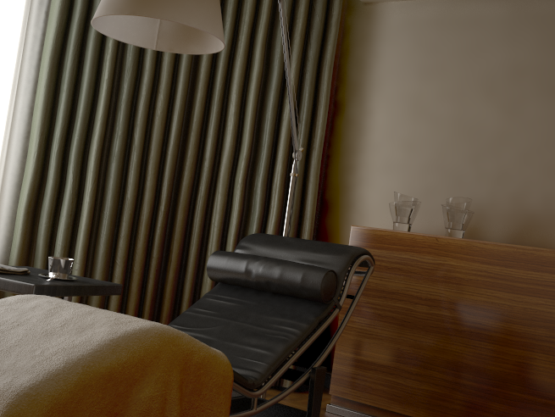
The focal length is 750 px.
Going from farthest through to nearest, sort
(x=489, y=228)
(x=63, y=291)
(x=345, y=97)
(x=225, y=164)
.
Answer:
(x=345, y=97) > (x=225, y=164) > (x=489, y=228) > (x=63, y=291)

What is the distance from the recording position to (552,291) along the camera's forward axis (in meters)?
3.07

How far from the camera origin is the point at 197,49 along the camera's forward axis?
2699mm

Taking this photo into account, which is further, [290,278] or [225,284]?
[225,284]

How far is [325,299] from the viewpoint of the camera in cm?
283

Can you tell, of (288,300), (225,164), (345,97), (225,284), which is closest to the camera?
(288,300)

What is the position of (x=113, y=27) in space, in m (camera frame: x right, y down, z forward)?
(-0.58, -0.64, 2.62)

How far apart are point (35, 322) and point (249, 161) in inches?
80.5

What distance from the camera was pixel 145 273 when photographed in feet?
12.9

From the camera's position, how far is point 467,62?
151 inches

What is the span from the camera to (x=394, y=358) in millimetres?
3421

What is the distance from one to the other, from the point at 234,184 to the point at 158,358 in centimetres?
203

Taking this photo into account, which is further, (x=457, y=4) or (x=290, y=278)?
(x=457, y=4)

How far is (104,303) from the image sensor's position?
3.83 meters

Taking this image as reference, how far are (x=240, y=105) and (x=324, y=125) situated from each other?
0.47 m

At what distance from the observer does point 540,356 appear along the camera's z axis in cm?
307

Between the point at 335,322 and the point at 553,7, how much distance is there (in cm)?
197

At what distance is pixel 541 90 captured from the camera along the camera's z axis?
11.8 feet

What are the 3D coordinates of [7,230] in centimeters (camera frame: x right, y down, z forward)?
(-136, 11, 378)

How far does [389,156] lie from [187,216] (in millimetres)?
1127

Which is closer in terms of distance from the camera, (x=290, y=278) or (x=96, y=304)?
(x=290, y=278)

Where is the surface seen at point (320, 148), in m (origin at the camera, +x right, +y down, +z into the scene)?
(0.23, -0.32, 4.02)

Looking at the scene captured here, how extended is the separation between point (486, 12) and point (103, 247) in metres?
2.29
